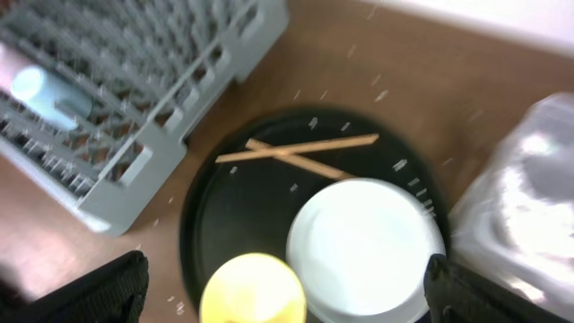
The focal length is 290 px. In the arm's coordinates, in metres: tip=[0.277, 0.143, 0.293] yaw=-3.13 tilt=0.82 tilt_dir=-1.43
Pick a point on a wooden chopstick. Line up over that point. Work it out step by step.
Wooden chopstick: at (334, 144)
Going straight down, the gripper lands at: (316, 276)
Offset right in the image ≈ 0.032 m
Offset up in the image ≈ 0.190 m
Image right, in the arm's axes = (cos(yaw), sin(yaw)) = (cos(-3.13), sin(-3.13)) = (-1.000, -0.012)
Image up, in the arm's axes = (-sin(yaw), cos(yaw)) = (0.012, -1.000)
Move = offset right * image right + offset up * image up = 0.032 * (-1.000, -0.012) + 0.190 * (0.012, -1.000) = (-0.030, -0.190) m
Goal = tip + move = (0.277, 0.143) + (-0.030, -0.190) = (0.247, -0.047) m
Distance to move = sqrt((-0.030)^2 + (-0.190)^2) = 0.192 m
Already lined up (within 0.02 m)? 0.192 >= 0.02, so no
